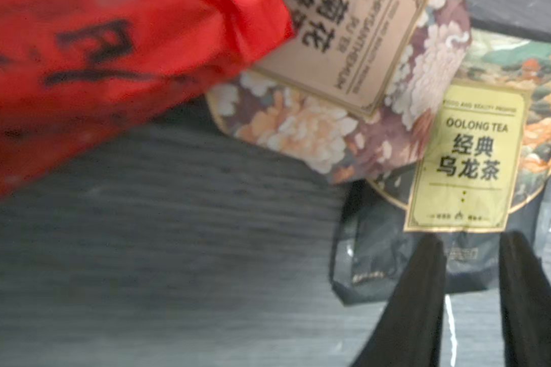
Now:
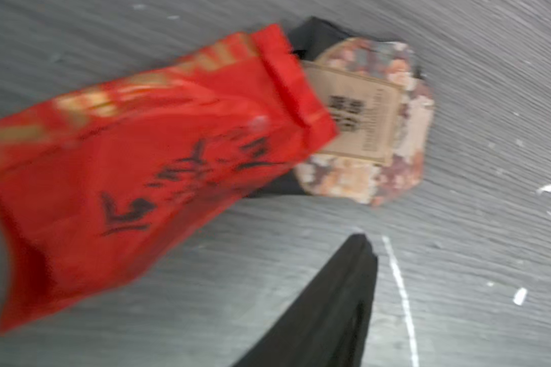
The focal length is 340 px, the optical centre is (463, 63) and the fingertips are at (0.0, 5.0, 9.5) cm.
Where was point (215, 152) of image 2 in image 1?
out of view
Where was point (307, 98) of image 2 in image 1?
out of view
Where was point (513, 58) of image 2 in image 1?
out of view
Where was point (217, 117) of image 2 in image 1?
out of view
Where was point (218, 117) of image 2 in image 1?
out of view
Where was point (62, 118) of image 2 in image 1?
out of view
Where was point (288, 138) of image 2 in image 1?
[184, 31]
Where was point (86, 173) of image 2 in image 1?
out of view
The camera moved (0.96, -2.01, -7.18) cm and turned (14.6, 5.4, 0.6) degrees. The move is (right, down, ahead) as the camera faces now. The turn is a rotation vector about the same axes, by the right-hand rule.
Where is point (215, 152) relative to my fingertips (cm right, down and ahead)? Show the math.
Same point in image 1: out of view, so can't triangulate
Depth by eye ~ 11.8 cm
Right of the camera ~ -8.6 cm
Down from the camera ~ 2.9 cm
Offset = (right, down, depth) - fingertips = (-8.6, 2.9, 11.8) - (0.0, 5.0, 9.5) = (-8.6, -2.1, 2.3) cm
Would closing now pinch that exact spot? no
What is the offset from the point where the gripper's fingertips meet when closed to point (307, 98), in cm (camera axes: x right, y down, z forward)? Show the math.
Same point in image 1: out of view, so can't triangulate
Depth by eye ~ 14.0 cm
Right of the camera = (x - centre x) * depth / focal length = (307 - 463) * 14.0 / 340 = -6.4 cm
Down from the camera = (y - centre y) * depth / focal length = (98 - 63) * 14.0 / 340 = 1.4 cm
Offset = (right, down, depth) - fingertips = (-6.4, 1.4, 14.0) - (0.0, 5.0, 9.5) = (-6.4, -3.6, 4.5) cm
Would closing now pinch that exact spot? no
